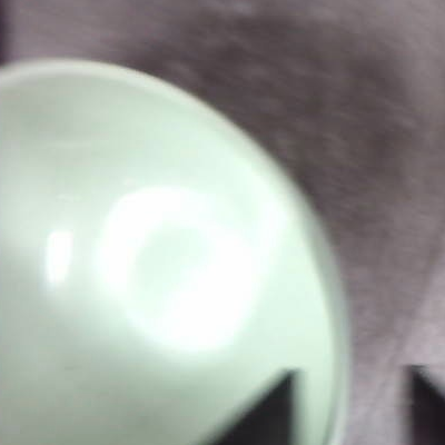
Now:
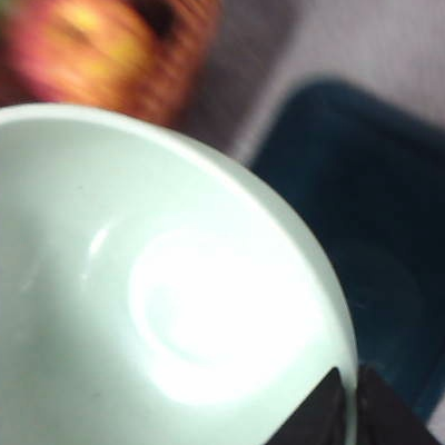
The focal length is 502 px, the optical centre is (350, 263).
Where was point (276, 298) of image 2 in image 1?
out of view
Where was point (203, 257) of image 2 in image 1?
out of view
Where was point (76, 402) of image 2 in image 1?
out of view
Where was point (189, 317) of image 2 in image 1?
out of view
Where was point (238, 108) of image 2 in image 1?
out of view
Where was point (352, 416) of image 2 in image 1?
on the gripper
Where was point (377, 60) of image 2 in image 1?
out of view
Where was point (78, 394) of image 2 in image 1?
out of view
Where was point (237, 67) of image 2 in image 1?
out of view
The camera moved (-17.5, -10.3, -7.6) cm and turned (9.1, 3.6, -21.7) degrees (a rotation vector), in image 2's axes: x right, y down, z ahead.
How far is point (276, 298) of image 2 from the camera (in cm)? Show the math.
In image 1: out of view, so can't triangulate
Depth: about 15.9 cm
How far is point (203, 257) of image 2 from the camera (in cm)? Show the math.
In image 1: out of view, so can't triangulate
Depth: about 16.3 cm
